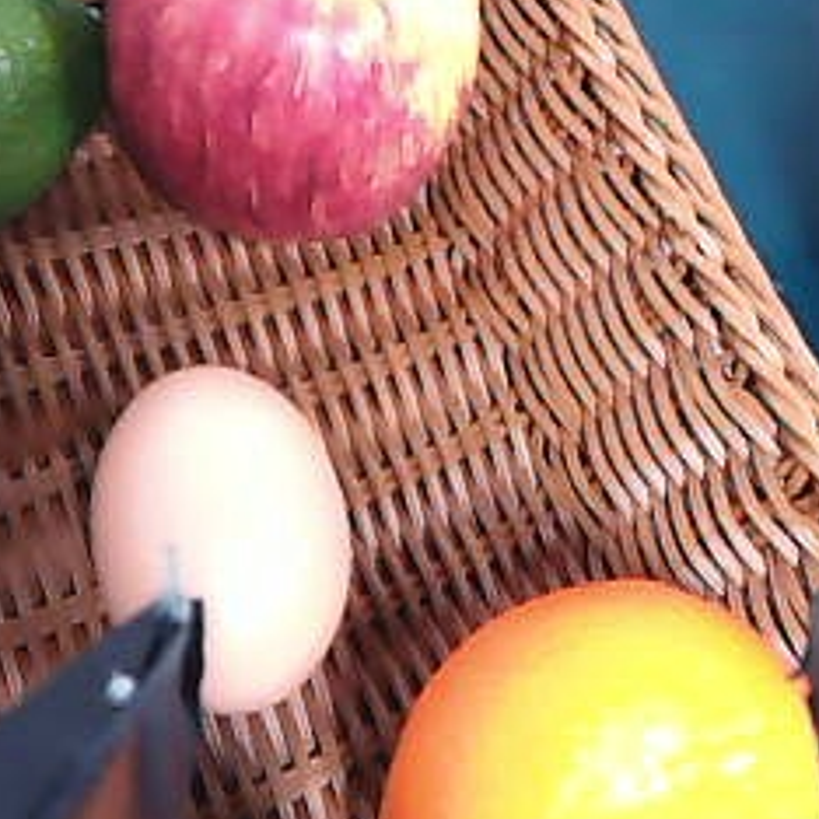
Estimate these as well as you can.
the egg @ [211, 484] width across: 4.2 cm
